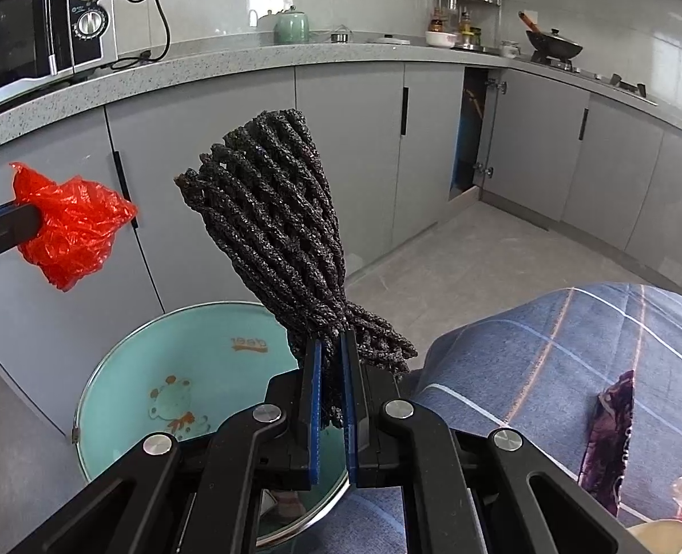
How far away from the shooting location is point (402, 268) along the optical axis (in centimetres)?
132.0

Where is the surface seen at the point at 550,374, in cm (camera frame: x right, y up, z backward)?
(15.7, -7.5, -22.4)

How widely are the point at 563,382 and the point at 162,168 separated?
0.646 m

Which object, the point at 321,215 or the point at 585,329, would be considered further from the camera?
the point at 585,329

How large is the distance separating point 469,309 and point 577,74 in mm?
1219

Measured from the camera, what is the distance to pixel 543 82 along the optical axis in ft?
4.012

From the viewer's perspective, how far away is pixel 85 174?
0.446 m

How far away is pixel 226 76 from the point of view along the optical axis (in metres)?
0.543

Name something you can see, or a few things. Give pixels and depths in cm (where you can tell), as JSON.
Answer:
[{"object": "black foam net sleeve", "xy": [273, 218]}, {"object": "red bag", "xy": [70, 230], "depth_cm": 13.4}, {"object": "paper cup", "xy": [659, 538]}, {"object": "bin", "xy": [147, 367], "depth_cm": 28.8}, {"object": "purple wrapper", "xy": [613, 424]}]

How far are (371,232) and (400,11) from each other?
127.9cm

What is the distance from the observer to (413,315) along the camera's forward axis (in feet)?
3.737

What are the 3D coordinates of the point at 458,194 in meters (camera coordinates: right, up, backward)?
(0.591, 0.404, -1.666)

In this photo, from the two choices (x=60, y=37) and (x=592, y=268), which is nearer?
(x=60, y=37)

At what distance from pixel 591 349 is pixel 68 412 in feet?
3.113

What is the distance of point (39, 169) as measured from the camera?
37.9cm

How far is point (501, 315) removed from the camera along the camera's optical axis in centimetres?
28.6

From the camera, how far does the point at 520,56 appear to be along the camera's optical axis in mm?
1369

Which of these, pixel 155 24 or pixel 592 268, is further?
pixel 592 268
